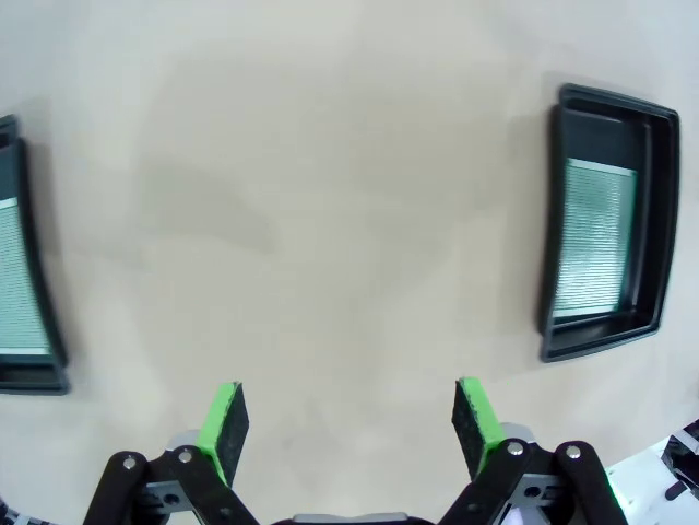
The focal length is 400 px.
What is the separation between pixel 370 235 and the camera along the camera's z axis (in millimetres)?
242

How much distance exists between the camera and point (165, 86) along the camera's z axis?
0.201 metres

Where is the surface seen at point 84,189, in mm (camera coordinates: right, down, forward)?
(-169, -50, 209)

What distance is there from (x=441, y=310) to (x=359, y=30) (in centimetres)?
18.8

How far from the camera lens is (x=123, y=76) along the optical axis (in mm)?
195

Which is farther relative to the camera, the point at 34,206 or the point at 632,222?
the point at 632,222

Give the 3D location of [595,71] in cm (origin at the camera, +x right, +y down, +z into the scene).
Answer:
(18.6, -14.8, 23.0)

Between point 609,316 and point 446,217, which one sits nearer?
point 446,217

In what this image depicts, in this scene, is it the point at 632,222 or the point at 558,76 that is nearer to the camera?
the point at 558,76

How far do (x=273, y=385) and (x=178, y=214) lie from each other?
0.130 metres

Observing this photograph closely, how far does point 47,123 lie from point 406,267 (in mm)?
261

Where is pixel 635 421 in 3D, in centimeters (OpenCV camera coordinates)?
(32.0, 17.2, 33.5)

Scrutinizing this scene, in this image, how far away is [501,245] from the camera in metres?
0.256

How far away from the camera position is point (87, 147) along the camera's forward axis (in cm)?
20.3

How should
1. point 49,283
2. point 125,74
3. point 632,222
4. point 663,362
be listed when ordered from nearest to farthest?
point 125,74
point 49,283
point 632,222
point 663,362

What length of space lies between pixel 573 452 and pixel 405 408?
203mm

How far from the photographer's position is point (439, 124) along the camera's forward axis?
22.9 centimetres

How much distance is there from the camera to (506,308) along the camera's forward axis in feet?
0.882

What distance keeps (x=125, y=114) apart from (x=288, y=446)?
258mm

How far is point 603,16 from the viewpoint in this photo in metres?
0.218

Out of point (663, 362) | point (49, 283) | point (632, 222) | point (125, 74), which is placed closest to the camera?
point (125, 74)

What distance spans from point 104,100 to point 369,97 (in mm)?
166

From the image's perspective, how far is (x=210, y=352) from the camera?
249 mm
